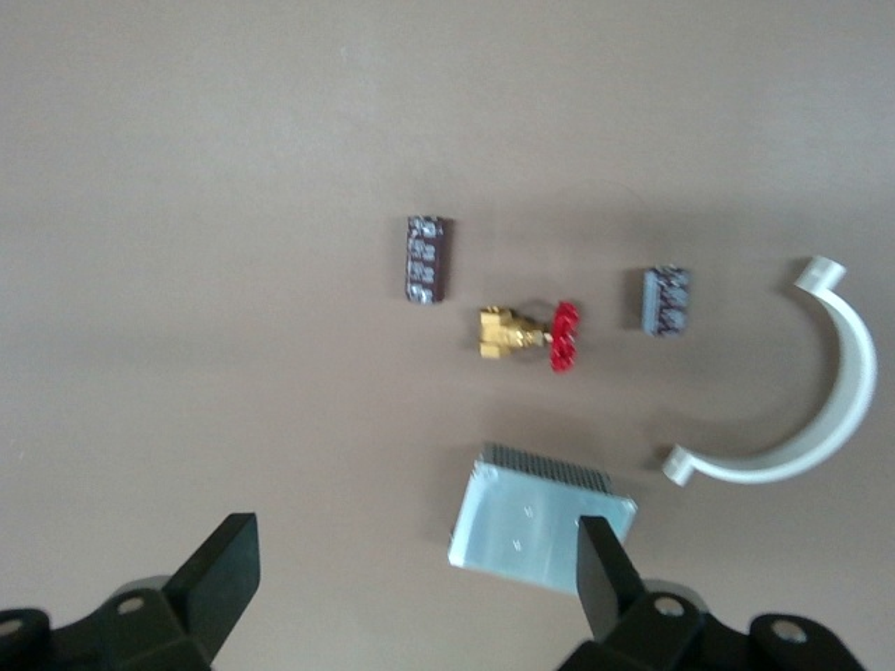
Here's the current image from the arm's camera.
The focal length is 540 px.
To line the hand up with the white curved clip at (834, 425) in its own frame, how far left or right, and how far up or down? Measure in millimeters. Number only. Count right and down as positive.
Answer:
[+301, +23]
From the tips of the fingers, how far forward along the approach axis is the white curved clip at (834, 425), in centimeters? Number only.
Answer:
24.4
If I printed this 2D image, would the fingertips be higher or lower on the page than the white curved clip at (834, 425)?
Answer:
lower
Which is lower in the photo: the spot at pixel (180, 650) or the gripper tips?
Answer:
the spot at pixel (180, 650)
